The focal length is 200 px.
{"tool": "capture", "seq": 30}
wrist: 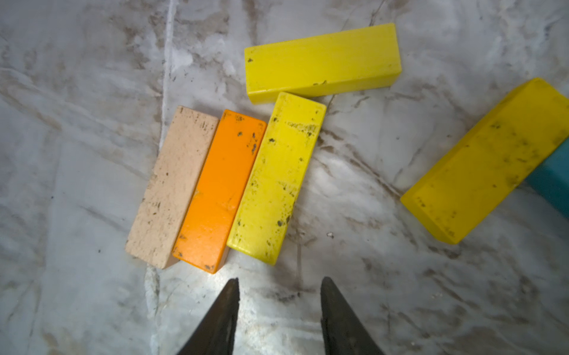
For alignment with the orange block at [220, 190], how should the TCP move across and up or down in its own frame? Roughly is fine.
Left: 4 cm, up: 3 cm.
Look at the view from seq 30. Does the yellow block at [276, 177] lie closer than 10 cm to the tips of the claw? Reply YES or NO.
YES.
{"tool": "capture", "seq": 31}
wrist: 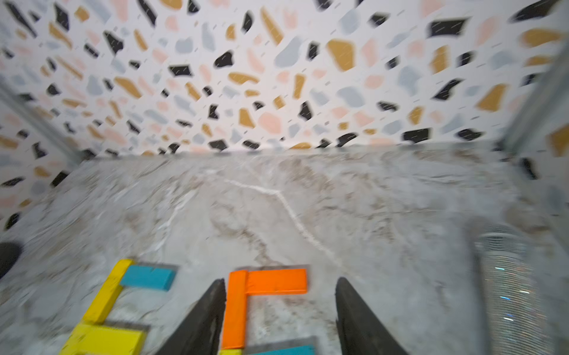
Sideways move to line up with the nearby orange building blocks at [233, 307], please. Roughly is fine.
Left: 7 cm.
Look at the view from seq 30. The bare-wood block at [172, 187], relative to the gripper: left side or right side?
Left.
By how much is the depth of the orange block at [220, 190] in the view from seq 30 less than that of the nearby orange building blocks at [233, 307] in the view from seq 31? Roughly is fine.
16 cm.
